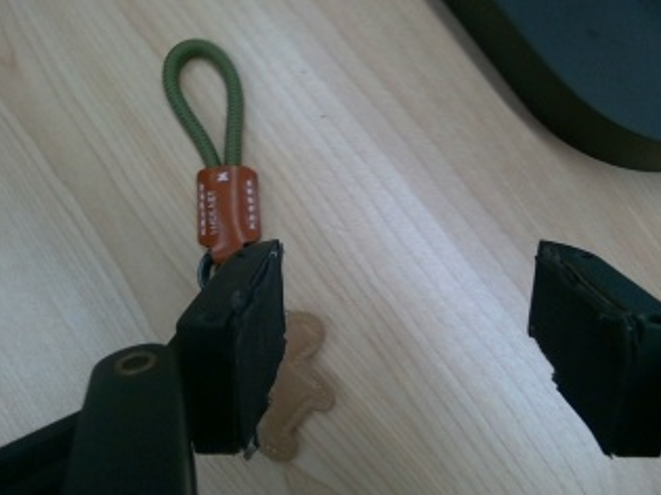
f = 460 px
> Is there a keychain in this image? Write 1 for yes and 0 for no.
1
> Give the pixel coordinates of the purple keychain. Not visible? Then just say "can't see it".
can't see it
